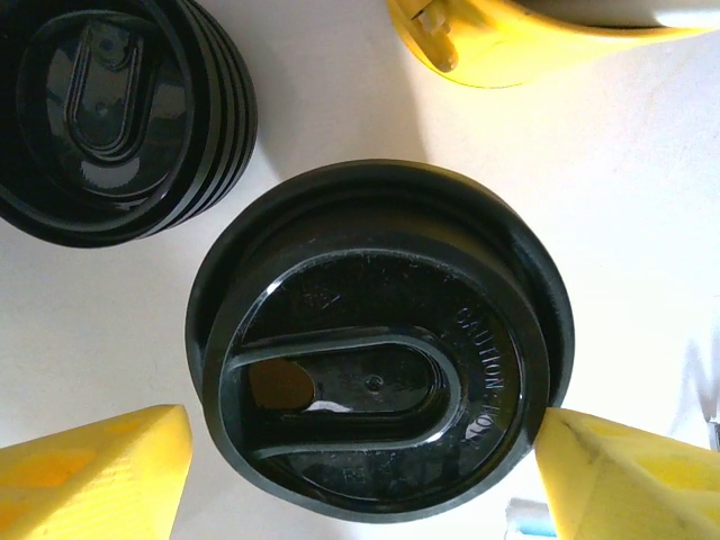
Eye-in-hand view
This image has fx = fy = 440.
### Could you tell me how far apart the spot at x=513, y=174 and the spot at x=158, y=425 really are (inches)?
Around 6.6 inches.

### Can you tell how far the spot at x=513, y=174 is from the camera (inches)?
Roughly 7.5 inches from the viewpoint.

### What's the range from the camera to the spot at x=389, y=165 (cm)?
The depth is 9.1 centimeters.

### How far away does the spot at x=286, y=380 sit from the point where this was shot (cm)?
The camera is 9.6 centimeters from the spot at x=286, y=380.

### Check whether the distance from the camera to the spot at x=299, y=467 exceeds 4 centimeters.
Yes.

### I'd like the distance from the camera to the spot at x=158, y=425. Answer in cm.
8.0 centimeters from the camera.

